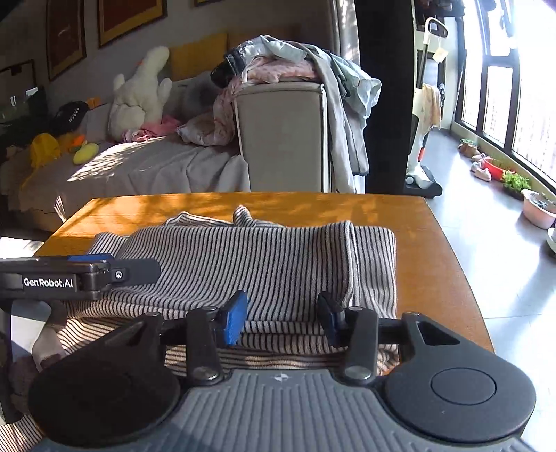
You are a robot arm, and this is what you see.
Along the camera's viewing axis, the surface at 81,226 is 343 mm out.
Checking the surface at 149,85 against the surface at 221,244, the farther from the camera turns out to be the surface at 149,85.
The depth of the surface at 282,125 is 658 mm.
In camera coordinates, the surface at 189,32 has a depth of 1187 mm.
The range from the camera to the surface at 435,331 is 72 mm.
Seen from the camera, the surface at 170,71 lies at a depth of 1246 mm.
